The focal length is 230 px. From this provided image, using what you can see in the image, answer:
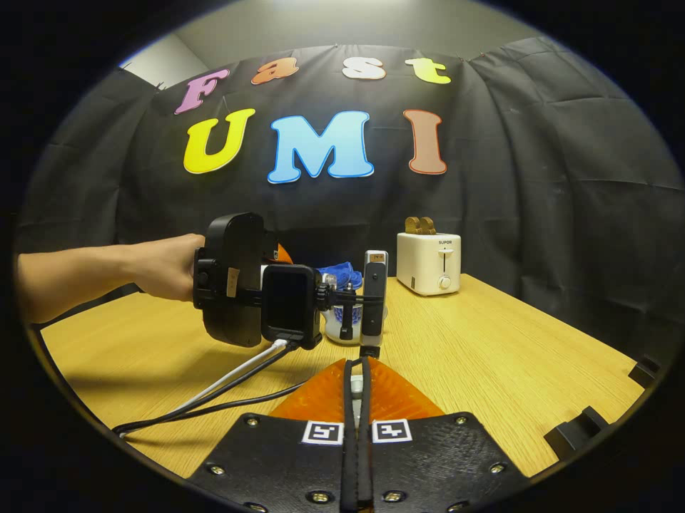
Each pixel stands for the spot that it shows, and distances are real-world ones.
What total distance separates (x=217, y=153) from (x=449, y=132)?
87.7cm

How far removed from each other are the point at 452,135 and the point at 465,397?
92.2 cm

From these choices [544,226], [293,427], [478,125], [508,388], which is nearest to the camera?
[293,427]

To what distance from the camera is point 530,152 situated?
504mm

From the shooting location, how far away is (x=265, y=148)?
2.264 ft

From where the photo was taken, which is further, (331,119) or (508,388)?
(331,119)

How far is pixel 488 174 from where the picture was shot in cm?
65.8

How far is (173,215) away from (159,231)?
0.311 feet

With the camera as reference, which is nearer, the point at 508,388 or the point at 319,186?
the point at 508,388

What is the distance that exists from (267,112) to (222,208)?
0.45 meters

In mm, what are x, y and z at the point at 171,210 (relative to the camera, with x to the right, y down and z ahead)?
(-674, -209, 692)

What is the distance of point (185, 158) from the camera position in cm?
66.5

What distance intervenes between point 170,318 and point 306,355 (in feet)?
1.21

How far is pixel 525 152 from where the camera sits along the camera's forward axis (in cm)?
52.4

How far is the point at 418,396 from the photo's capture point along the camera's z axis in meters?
0.09

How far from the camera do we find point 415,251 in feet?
1.76

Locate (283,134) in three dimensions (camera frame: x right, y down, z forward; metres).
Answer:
(-0.215, -0.494, 0.685)

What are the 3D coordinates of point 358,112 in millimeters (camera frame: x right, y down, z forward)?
(50, -601, 676)

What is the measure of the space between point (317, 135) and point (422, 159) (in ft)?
1.24

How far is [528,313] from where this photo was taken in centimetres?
33.2

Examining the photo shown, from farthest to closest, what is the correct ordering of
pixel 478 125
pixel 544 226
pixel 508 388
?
pixel 478 125 → pixel 544 226 → pixel 508 388

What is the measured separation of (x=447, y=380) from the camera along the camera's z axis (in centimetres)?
20.6
